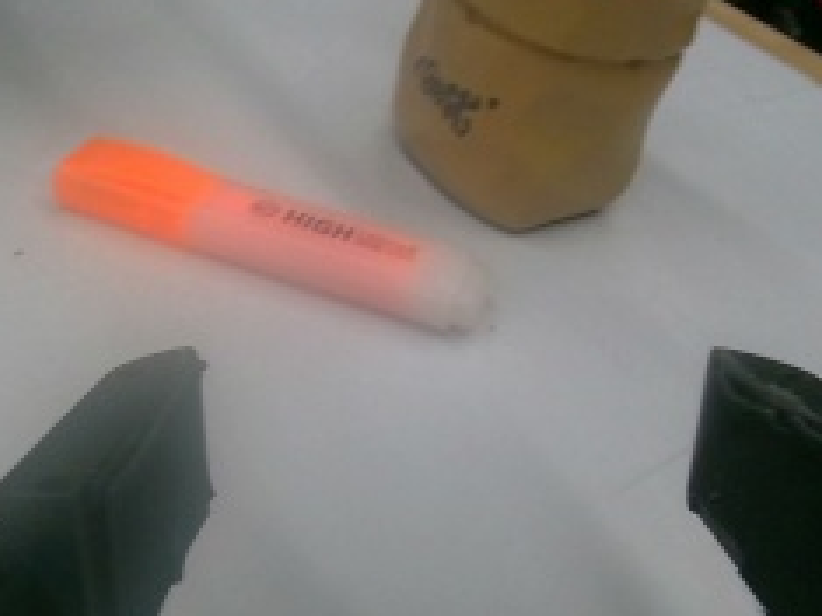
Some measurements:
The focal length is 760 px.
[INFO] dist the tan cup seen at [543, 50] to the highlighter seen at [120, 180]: 11.7 cm.
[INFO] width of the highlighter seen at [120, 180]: 2.1 cm.
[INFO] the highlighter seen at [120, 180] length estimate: 12.1 cm.
